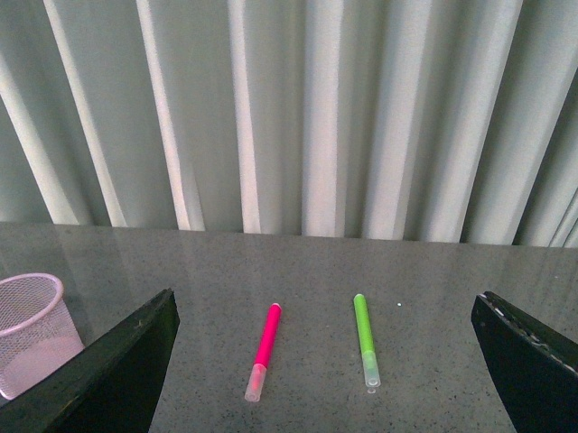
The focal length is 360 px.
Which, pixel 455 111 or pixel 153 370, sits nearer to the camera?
pixel 153 370

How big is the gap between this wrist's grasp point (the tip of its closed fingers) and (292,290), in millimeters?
424

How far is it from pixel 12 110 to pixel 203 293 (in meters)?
0.423

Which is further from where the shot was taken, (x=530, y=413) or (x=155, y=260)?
(x=155, y=260)

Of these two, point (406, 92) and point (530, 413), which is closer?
point (530, 413)

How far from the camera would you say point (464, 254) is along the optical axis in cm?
59.6

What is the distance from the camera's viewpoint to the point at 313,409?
0.355m

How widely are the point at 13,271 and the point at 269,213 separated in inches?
16.65

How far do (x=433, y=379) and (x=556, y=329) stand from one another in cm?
19.9

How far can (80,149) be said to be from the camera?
0.649 m

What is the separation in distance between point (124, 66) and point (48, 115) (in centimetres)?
16.5

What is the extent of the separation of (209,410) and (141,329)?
32.4 centimetres

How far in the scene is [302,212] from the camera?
0.682m

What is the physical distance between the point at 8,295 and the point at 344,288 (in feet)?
1.324

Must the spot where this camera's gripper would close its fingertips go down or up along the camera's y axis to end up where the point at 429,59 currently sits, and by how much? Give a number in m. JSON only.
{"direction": "up", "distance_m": 0.243}

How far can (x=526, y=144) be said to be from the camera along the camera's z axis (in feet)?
1.752

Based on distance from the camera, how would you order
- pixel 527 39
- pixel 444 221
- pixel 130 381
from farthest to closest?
pixel 444 221 → pixel 527 39 → pixel 130 381

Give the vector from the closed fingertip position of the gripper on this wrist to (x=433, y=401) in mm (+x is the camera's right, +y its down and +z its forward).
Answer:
(138, 161, 261)

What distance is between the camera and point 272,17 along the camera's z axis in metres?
0.497

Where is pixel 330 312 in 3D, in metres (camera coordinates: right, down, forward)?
(0.055, 0.121, 0.476)

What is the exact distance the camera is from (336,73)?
0.500 meters

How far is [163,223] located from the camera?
0.725 m

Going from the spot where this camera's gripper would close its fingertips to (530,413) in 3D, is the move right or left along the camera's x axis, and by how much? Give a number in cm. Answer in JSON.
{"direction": "right", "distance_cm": 4.5}

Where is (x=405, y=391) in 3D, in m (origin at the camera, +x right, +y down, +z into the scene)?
(0.120, 0.178, 0.372)

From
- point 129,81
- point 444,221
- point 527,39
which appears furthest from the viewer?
point 444,221

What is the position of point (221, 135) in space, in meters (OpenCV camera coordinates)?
(-0.115, -0.145, 0.610)

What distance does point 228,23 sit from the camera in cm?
47.8
